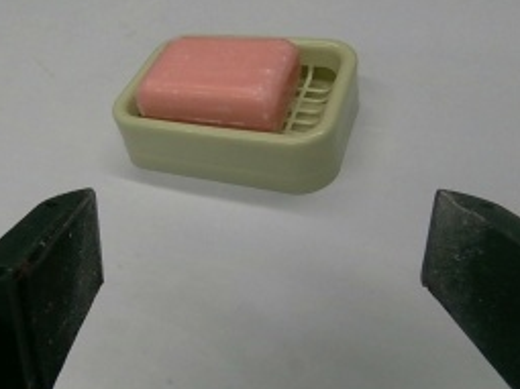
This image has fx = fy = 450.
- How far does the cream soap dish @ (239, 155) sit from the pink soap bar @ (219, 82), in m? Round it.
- It's about 0.04 meters.
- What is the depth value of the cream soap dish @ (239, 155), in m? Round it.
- 0.21 meters.
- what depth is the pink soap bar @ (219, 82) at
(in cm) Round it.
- I'd say 22 centimeters.
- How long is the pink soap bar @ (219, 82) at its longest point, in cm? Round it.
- It's about 8 centimeters long.
